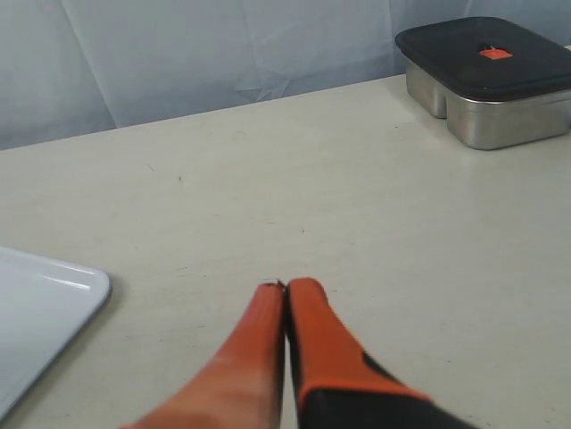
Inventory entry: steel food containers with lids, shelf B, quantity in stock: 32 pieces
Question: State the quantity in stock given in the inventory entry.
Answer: 32 pieces

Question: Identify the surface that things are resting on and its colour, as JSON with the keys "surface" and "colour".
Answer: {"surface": "tabletop", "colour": "pale beige"}

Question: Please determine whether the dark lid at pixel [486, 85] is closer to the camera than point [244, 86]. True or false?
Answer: true

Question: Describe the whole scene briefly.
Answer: A mostly bare, light-coloured tabletop is seen from above orange gripper fingers. A metal container with a black lid and a small orange piece on top sits at the upper right, and part of a whitish tray shows at the left. A pale grey, sheet-like backdrop stands behind the table.

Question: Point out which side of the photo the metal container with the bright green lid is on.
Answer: The metal container is on the right, but its lid is black, not bright green.

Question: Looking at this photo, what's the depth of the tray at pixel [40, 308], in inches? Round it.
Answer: The depth is 15 in.

